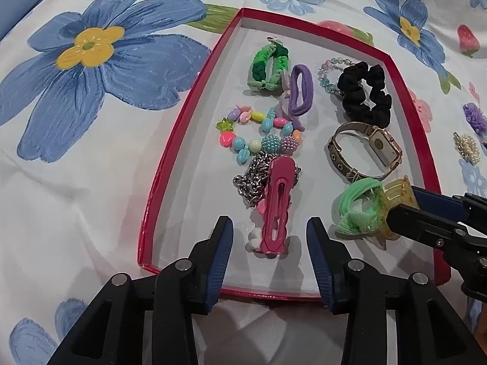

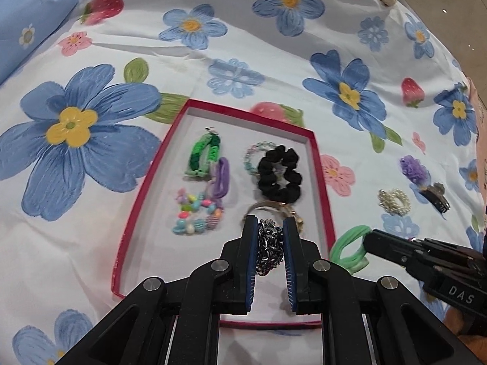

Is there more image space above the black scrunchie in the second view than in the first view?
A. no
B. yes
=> B.
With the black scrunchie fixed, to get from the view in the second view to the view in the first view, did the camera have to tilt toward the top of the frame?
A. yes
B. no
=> B.
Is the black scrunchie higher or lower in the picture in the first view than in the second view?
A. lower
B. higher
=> B.
